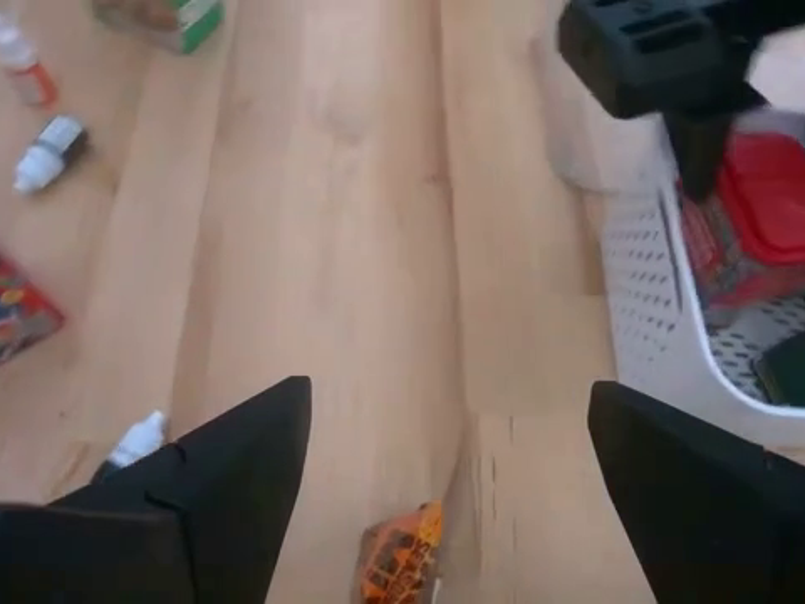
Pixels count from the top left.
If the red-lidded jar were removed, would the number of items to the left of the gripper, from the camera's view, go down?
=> No
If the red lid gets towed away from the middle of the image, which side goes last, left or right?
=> Left
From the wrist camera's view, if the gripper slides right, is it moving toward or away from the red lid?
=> Toward
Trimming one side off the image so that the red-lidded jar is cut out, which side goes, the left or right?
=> Right
